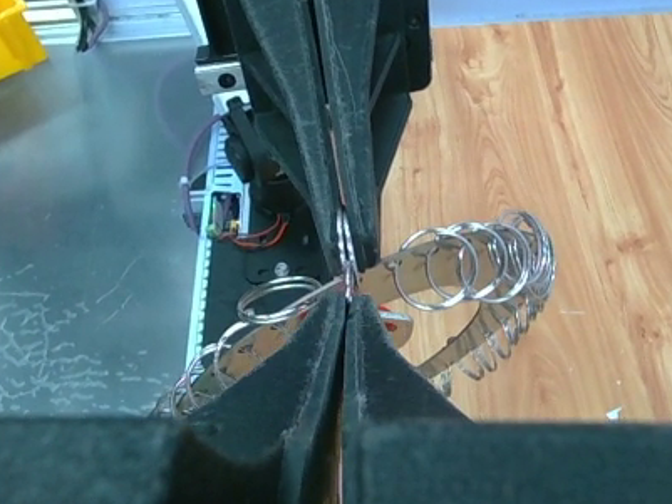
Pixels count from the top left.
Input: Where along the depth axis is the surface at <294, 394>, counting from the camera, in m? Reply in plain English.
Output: 0.090 m.
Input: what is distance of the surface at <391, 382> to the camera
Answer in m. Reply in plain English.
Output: I'd say 0.094 m.
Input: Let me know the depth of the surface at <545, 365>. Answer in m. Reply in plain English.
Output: Depth: 0.551 m.
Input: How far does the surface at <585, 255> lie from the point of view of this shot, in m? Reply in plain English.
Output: Its depth is about 0.602 m.
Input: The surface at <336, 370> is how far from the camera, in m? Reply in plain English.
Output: It's roughly 0.101 m from the lens.
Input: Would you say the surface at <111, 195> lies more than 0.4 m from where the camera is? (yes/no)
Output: yes
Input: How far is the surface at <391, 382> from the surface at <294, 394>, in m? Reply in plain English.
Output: Looks like 0.014 m.
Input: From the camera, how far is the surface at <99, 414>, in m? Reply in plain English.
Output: That's 0.567 m.
